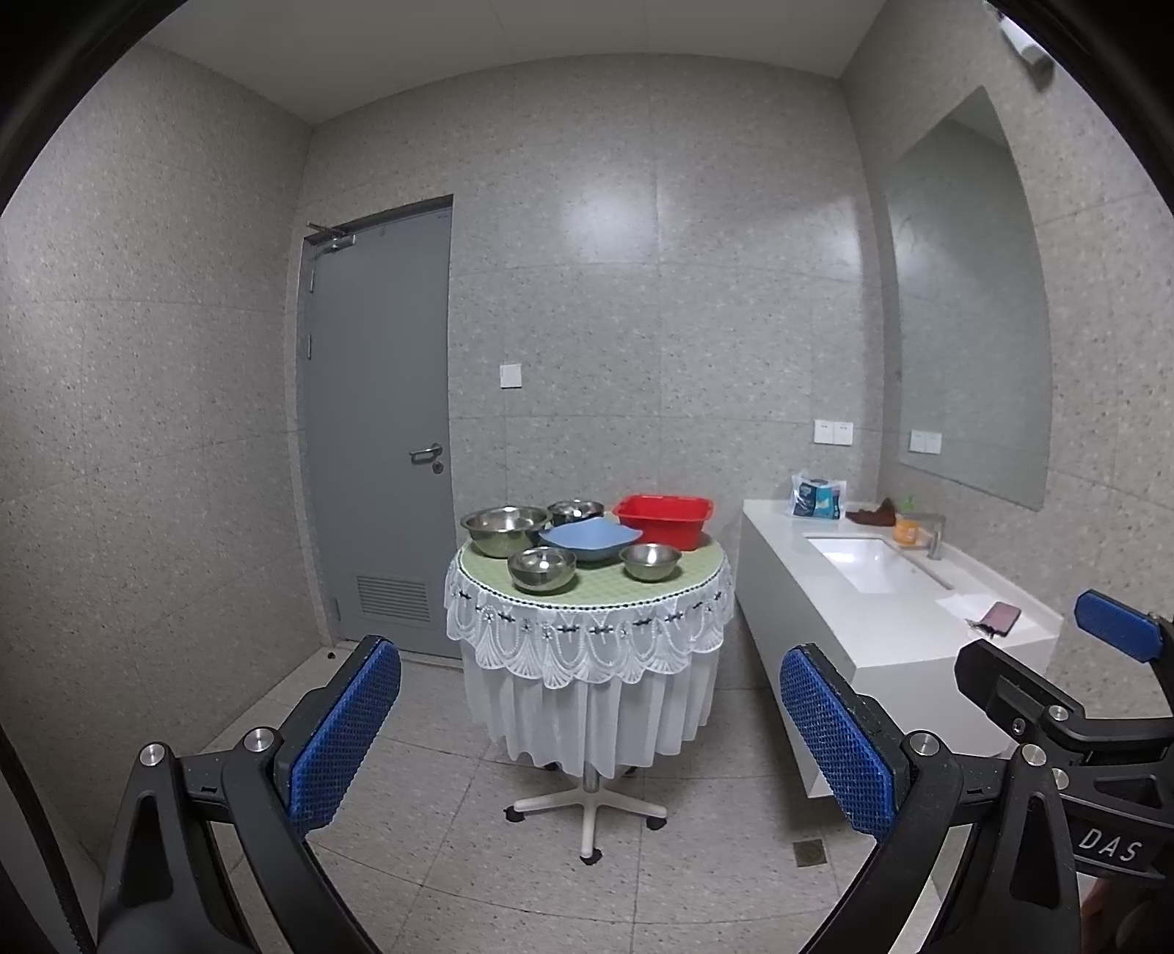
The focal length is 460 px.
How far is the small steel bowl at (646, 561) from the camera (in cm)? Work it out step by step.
Physical size: about 10.2 cm
Edges: (623, 562), (677, 562)
Size in pixels = 677 - 623 = 54 px
Depth = focal length * physical size / size in pixels = 460 * 10.2 / 54 = 86.9 cm
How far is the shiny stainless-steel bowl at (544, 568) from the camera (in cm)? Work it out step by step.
Physical size: about 12.1 cm
Edges: (508, 570), (575, 570)
Size in pixels = 575 - 508 = 67 px
Depth = focal length * physical size / size in pixels = 460 * 12.1 / 67 = 83.1 cm
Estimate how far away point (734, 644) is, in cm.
165.5
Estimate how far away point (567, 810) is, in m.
1.112
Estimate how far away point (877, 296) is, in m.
1.317
